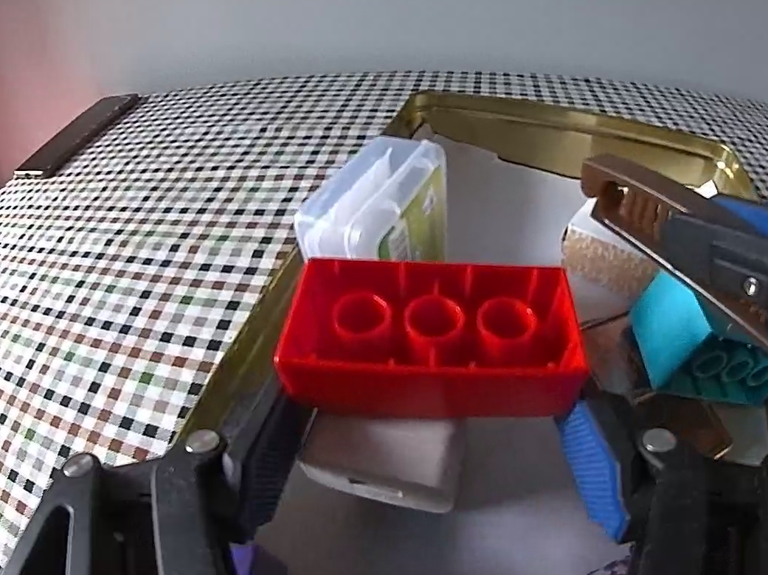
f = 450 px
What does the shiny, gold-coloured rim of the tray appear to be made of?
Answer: The rim of the tray appears to be made of metal.
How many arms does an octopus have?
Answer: An octopus has eight arms.
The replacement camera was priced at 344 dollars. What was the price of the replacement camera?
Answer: The replacement camera was priced at 344 dollars.
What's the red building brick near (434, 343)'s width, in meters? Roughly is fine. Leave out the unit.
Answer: 0.04
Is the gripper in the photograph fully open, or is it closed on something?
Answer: Closed on an object
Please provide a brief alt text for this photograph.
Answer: A gripper holds a red toy brick above a tray of assorted objects on a checked tablecloth.
